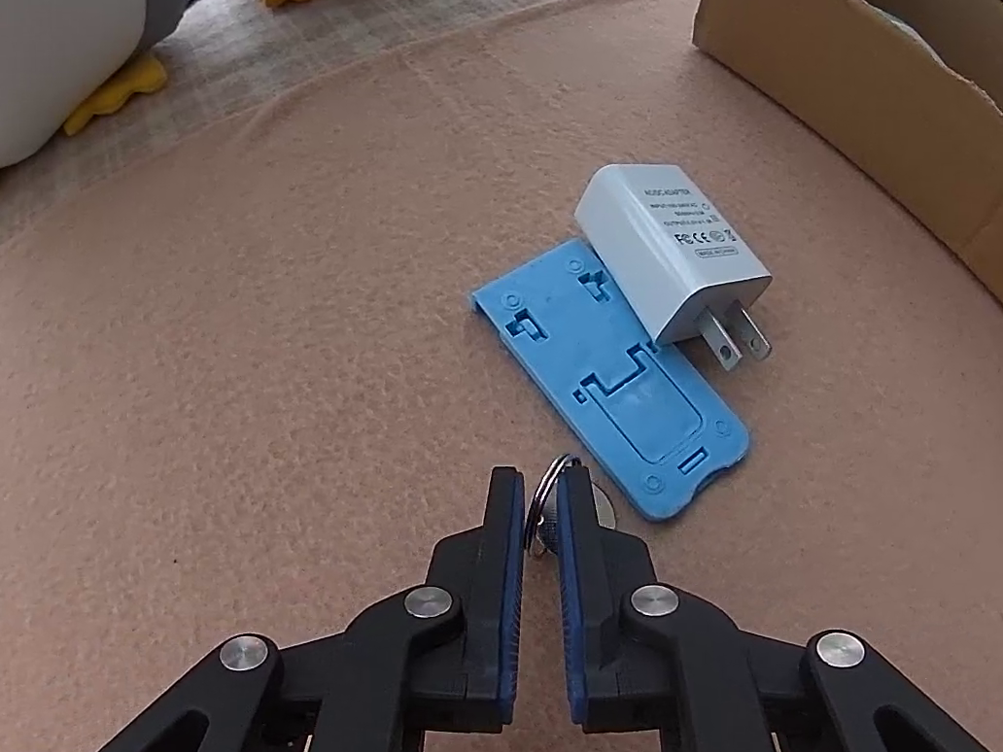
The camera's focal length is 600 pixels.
### Were the white charger exchanged with an item placed at the very middle of the picture, in which direction, right or left, would the item be carried?
right

### Sharing only one half of the picture, left or right, which half would mostly leave out the box at pixel (942, 142)?
left

